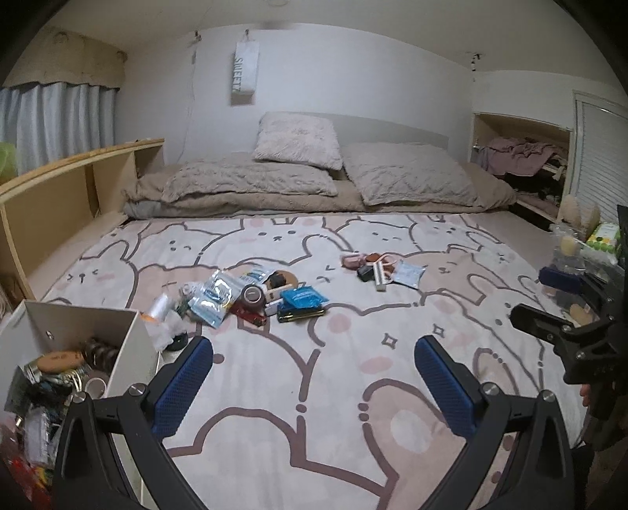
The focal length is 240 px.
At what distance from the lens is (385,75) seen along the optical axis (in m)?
0.981

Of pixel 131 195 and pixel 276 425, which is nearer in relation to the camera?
pixel 276 425

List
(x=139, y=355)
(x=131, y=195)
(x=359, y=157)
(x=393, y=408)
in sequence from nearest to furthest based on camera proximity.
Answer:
(x=139, y=355) < (x=393, y=408) < (x=131, y=195) < (x=359, y=157)

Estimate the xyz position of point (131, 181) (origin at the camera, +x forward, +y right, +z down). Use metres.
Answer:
(0.753, -0.756, -0.368)

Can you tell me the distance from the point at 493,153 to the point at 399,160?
0.808 metres

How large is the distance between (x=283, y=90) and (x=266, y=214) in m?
0.715

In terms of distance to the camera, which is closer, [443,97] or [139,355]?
[139,355]

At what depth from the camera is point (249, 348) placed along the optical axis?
340mm

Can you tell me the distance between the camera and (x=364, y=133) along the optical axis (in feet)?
3.817

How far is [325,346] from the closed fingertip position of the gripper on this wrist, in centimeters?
23.4

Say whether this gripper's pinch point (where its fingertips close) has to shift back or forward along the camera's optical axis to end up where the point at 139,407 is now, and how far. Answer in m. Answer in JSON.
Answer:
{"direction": "back", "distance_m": 0.077}

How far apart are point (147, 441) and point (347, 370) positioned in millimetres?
298

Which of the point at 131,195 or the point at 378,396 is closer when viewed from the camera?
the point at 378,396

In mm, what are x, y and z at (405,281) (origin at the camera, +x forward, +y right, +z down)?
(498, 204, 26)

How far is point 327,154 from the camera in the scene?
0.956 metres

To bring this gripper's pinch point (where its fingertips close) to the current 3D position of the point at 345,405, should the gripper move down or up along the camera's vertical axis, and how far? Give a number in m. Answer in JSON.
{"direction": "down", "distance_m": 0.132}

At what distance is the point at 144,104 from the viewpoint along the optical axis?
0.829 metres

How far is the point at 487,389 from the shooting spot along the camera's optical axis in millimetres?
60

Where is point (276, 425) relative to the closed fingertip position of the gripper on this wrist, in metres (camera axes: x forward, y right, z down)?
(0.103, -0.040, 0.144)

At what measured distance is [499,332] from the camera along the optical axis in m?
0.348

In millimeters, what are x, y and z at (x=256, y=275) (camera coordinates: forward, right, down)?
(500, -116, 13)

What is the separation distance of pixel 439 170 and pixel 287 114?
0.777 m

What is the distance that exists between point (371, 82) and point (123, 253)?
1384mm

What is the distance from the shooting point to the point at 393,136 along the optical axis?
1190mm

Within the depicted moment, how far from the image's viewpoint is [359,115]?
1.105m

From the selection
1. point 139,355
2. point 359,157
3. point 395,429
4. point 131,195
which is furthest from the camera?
point 359,157

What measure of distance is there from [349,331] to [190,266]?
396 millimetres
